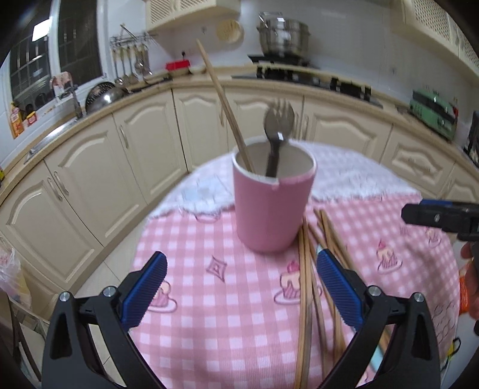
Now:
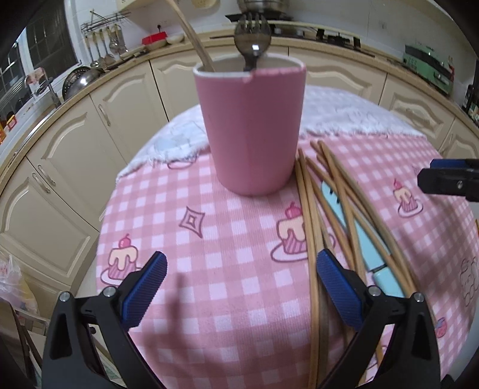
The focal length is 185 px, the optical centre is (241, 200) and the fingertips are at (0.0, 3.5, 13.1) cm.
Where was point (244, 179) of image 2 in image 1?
[260, 242]
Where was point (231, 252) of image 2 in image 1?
[245, 295]
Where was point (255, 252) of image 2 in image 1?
[262, 296]
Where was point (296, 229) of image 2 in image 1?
[293, 281]
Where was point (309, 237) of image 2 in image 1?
[302, 288]
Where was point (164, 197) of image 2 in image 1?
[193, 244]
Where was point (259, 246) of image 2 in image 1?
[266, 291]
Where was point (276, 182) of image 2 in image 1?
[283, 244]
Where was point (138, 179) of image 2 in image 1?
[169, 224]
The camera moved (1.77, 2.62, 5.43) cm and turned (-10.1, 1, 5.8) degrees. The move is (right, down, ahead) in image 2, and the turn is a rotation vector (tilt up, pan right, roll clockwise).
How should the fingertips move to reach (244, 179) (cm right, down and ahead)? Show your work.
Same point in image 1: (260, 242)
Lens distortion: small
With the camera's turn undone = (260, 242) rotated by (10.1, -1, -5.8) degrees = (259, 207)
Disparity in y = 207 - 179 = 28 px
Pixels from centre = 207 - 200 = 7 px
Depth = (focal length · move down - pixels from centre · move ahead) / disparity = (185 · 2.62 - 7 · 5.43) / 28 = (484.7 - 38.01) / 28 = 446.69 / 28 = 16.0 cm
Right of the camera = (x - centre x) · depth / focal length = (244 - 241) · 16.0 / 185 = 0.3 cm
Down from the camera = (y - centre y) · depth / focal length = (179 - 200) · 16.0 / 185 = -1.8 cm
From the fingertips = (right, down, depth) - fingertips = (0.3, -1.8, 16.0) - (0.0, 3.5, 13.1) = (0.3, -5.3, 2.9) cm
Between the fingers? no
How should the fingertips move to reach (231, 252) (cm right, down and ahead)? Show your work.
Same point in image 1: (245, 295)
Lens distortion: too large to triangulate
Depth by eye ≈ 14.0 cm
Right of the camera ≈ -0.8 cm
Down from the camera ≈ 4.1 cm
From the fingertips = (right, down, depth) - fingertips = (-0.8, 4.1, 14.0) - (0.0, 3.5, 13.1) = (-0.8, 0.6, 0.9) cm
Between the fingers? maybe
